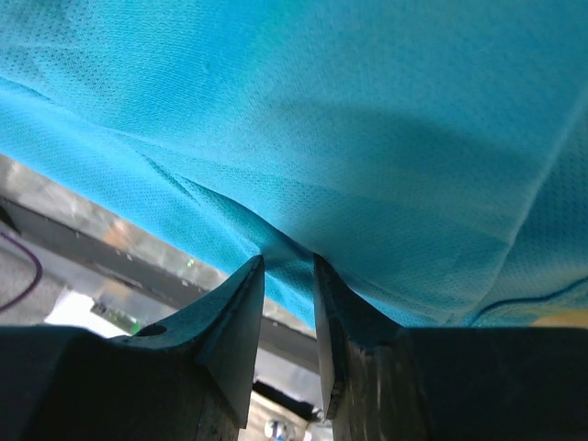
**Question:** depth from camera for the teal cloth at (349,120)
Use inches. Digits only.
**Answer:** 3.3

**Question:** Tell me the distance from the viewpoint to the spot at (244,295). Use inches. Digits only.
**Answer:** 4.0

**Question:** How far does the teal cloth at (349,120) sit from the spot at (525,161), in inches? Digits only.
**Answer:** 1.5

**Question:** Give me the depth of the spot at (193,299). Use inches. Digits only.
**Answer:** 12.4

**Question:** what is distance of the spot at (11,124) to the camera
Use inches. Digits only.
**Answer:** 5.8

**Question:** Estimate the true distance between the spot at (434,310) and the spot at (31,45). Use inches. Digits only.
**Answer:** 5.9

